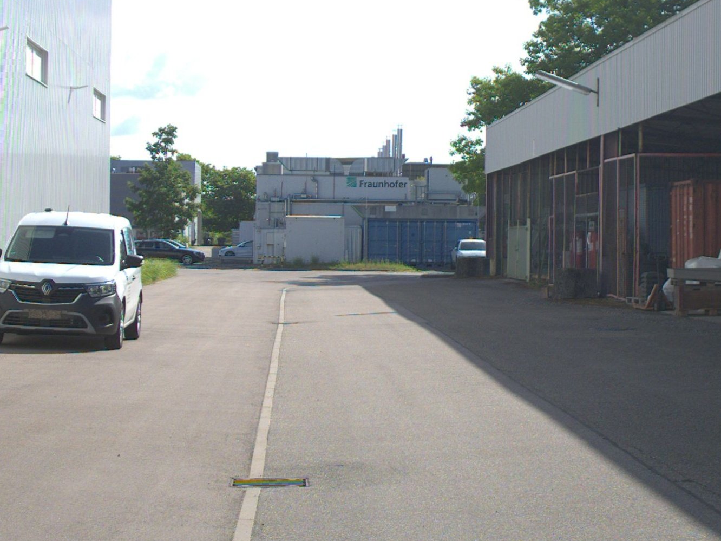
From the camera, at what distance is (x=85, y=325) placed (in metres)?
23.6

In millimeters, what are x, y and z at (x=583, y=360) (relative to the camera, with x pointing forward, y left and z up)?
(22416, -2683, -1083)

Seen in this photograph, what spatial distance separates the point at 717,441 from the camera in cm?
1366

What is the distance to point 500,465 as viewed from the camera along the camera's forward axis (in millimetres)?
12668

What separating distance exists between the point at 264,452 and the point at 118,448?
3.57ft

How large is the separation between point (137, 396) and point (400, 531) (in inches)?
325

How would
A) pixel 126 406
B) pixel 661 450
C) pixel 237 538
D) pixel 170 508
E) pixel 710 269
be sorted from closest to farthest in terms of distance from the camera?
pixel 237 538, pixel 170 508, pixel 661 450, pixel 126 406, pixel 710 269

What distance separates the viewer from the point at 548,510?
34.7 feet

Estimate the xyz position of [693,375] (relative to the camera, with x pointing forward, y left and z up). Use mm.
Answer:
(20161, -3597, -1117)

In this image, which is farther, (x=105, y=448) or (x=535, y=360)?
(x=535, y=360)

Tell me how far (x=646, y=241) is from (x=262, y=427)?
26.4 m

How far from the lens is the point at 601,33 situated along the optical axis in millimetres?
76581

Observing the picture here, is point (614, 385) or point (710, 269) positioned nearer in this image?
point (614, 385)

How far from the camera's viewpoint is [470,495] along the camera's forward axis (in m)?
11.2

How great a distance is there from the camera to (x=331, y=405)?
1738cm

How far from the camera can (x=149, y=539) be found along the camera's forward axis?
31.5 ft

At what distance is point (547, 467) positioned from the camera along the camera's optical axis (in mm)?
12465

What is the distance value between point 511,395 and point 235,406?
2696 millimetres

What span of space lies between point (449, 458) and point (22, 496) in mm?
3386

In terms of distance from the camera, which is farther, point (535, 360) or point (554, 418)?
point (535, 360)

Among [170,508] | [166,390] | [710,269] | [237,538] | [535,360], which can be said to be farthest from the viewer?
[710,269]

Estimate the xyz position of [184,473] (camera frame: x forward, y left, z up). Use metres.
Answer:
(12.50, 1.19, -1.36)

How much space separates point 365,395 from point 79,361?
477cm
